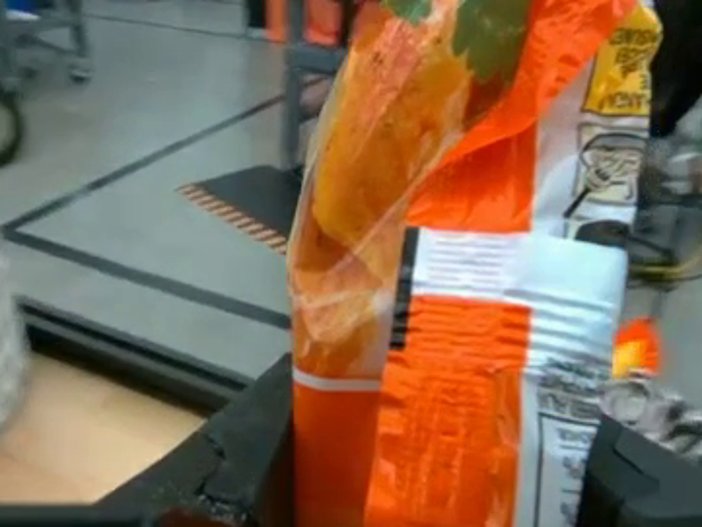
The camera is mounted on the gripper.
### Depth estimate for the orange-yellow packet located at (475, 399), please. I need it in m.
The camera is 0.07 metres from the orange-yellow packet located at (475, 399).

### Depth ordering question: the spot at pixel (193, 18) in front of the spot at pixel (654, 174) relative to the camera? Answer yes or no.
no

### Would you say the spot at pixel (407, 391) or the spot at pixel (63, 30) is farther from the camera?
Farther: the spot at pixel (63, 30)

### Measure how far the spot at pixel (63, 30) and the orange-yellow packet located at (475, 399) are from each other. I need it in m.
About 4.60 metres, straight-line.

